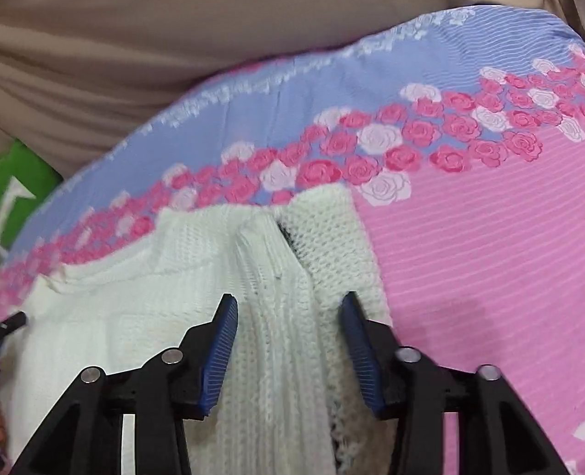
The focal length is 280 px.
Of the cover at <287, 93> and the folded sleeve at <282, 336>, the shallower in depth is the folded sleeve.
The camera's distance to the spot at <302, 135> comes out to 240 mm.
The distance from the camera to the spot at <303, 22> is 313 mm.
